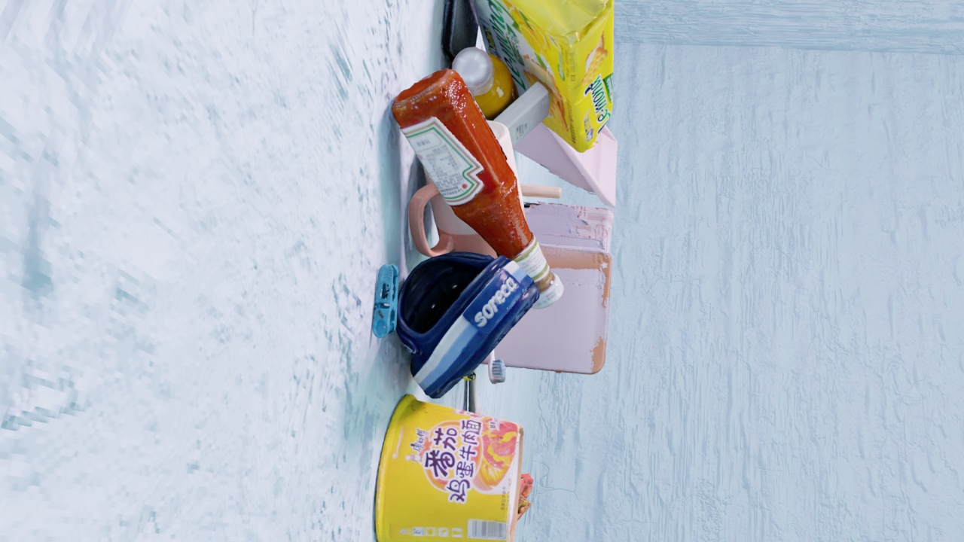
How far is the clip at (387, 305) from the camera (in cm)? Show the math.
Endpoints: (388, 264), (382, 337)
Physical size ≈ 5.5 cm
Size in pixels = √((388 − 382)² + (337 − 264)²) = 73 px
Focal length ≈ 690 px
Distance = focal length × physical size / size in pixels = 690 × 5.5 / 73 = 52.0 cm
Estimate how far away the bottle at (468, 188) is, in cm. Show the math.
Endpoints: (418, 82), (551, 305)
Physical size ≈ 20.3 cm
Size in pixels = √((551 − 418)² + (305 − 82)²) = 260 px
Distance = focal length × physical size / size in pixels = 690 × 20.3 / 260 = 53.9 cm
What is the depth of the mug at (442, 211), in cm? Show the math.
Endpoints: (494, 121), (495, 258)
Physical size ≈ 12.0 cm
Size in pixels = √((495 − 494)² + (258 − 121)²) = 137 px
Distance = focal length × physical size / size in pixels = 690 × 12.0 / 137 = 60.4 cm
